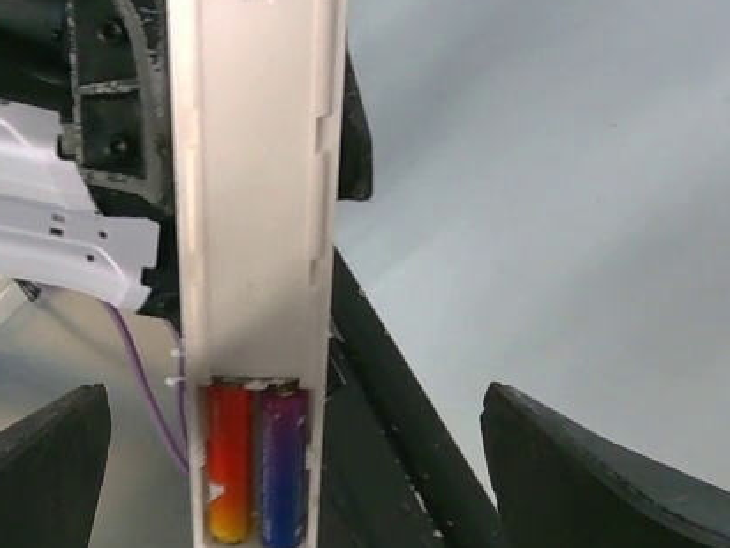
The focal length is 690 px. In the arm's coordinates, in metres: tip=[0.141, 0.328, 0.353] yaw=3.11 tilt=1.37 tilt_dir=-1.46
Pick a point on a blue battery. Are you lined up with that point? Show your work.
Blue battery: pixel (281, 405)
Where the gripper would land if it went straight down: (293, 398)
Gap right in the picture ~ 0.001 m
Gap up in the picture ~ -0.003 m
Picture right, in the arm's axes = (cos(yaw), sin(yaw)) = (cos(3.11), sin(3.11)) = (-1.000, 0.032)
Picture up, in the arm's axes = (-sin(yaw), cos(yaw)) = (-0.032, -1.000)
Move = gap right * picture right + gap up * picture up = 0.001 * (-1.000, 0.032) + (-0.003) * (-0.032, -1.000) = (-0.001, 0.003) m
New position = tip + move = (0.141, 0.328) + (-0.001, 0.003) = (0.140, 0.331) m
Distance to move = sqrt((-0.001)**2 + 0.003**2) = 0.003 m
Lined up (within 0.02 m)? 0.003 < 0.02, so yes
